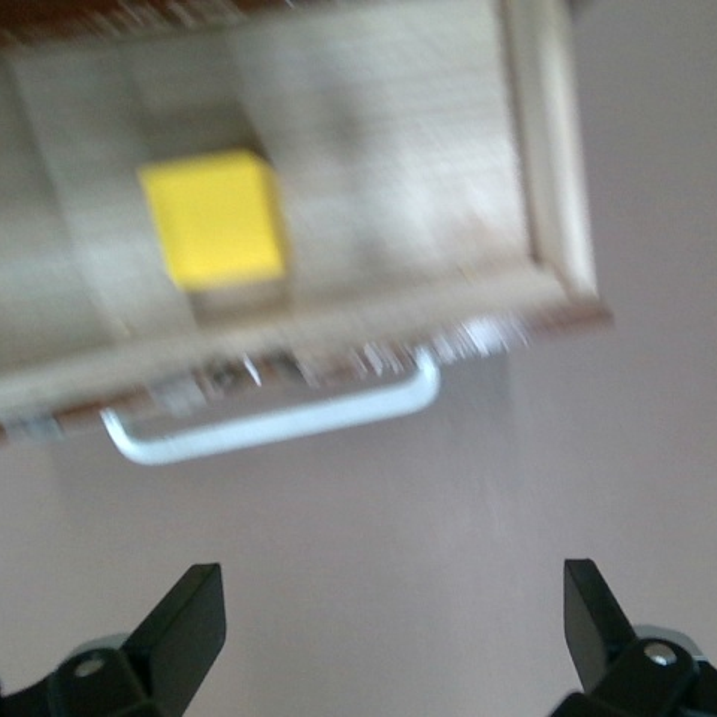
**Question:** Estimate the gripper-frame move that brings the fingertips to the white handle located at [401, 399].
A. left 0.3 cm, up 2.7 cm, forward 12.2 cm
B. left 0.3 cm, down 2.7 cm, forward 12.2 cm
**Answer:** A

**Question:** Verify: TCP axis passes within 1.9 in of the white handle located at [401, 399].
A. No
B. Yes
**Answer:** B

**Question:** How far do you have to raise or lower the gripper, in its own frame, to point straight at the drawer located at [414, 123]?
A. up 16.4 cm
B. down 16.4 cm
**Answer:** A

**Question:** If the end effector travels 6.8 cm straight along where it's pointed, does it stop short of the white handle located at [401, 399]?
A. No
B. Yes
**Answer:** B

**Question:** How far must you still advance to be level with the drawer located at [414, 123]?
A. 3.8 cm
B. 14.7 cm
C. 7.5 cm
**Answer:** B

